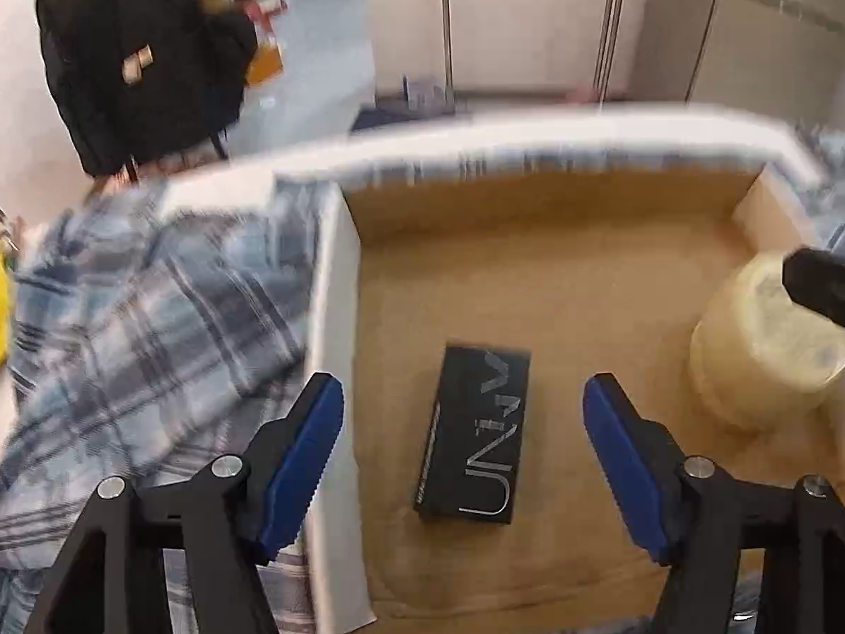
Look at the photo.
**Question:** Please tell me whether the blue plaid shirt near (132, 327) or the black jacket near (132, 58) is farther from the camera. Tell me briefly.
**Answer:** It's the black jacket.

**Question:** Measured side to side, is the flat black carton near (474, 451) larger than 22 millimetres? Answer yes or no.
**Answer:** yes

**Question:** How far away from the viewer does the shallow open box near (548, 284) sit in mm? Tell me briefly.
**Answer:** About 208 millimetres.

